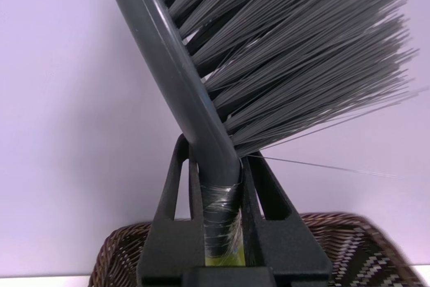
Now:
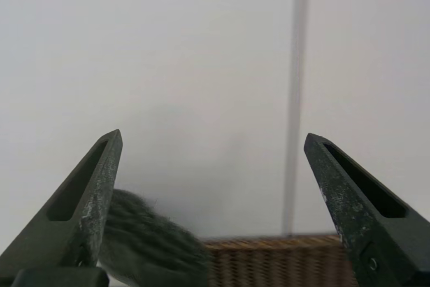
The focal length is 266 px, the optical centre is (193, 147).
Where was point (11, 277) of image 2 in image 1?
on the gripper
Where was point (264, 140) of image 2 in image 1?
hidden
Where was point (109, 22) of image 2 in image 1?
out of view
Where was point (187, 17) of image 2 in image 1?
out of view
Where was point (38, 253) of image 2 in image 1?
on the gripper
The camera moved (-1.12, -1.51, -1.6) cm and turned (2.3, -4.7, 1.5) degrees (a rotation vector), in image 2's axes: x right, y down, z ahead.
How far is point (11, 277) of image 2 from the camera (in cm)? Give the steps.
Same point in image 1: it moves with the camera, so can't triangulate
Depth ~ 6.0 cm
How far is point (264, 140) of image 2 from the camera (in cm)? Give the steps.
Same point in image 1: hidden, so can't triangulate
Depth ~ 24.9 cm
